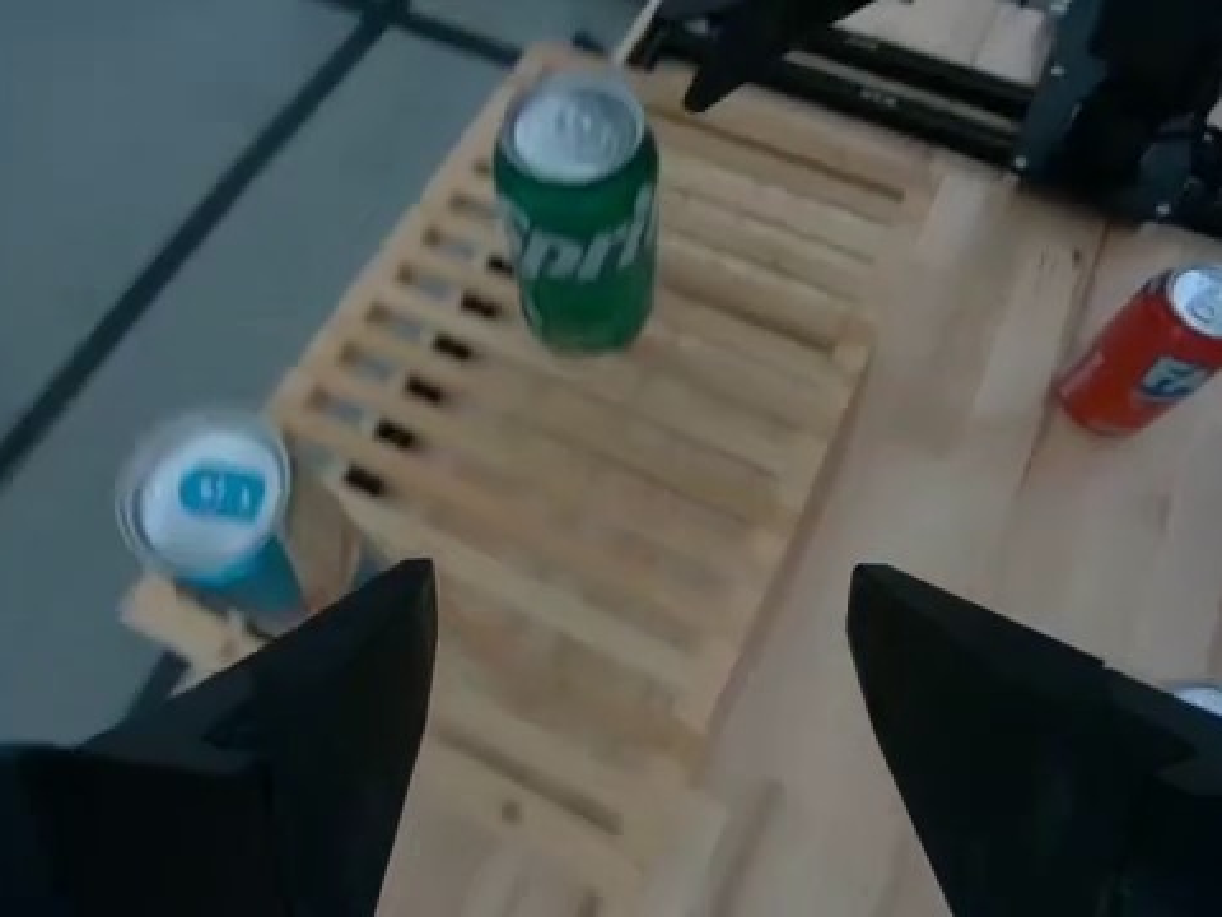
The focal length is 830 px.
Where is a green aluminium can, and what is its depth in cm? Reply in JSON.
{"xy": [574, 161], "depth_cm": 30.0}
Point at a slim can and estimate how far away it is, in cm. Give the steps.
Location: (1185, 329)
Opposite edges: (1128, 303), (1194, 390)
Size in the image = √((1194 − 1128)² + (390 − 303)²) = 109 px
Actual size ≈ 6.5 cm
Depth = focal length × actual size / size in the image = 830 × 6.5 / 109 = 49.5 cm
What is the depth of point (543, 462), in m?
0.385
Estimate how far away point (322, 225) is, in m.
1.687
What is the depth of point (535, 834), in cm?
32.1
